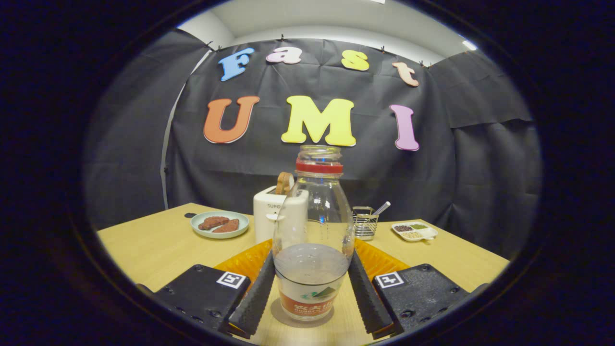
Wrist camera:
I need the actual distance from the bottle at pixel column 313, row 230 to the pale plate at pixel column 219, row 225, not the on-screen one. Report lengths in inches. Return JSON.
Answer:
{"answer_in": 19.7}
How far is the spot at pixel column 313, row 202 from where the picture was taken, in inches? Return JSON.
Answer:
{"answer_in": 3.8}
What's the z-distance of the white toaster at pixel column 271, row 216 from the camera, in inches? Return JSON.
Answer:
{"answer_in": 12.4}
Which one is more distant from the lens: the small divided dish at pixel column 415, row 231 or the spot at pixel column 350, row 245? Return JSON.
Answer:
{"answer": "small divided dish at pixel column 415, row 231"}
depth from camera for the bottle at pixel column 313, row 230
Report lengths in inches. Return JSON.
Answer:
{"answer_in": 3.6}
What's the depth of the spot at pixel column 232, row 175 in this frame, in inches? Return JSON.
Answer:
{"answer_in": 26.4}
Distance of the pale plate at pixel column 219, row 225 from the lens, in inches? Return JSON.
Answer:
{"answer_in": 17.8}
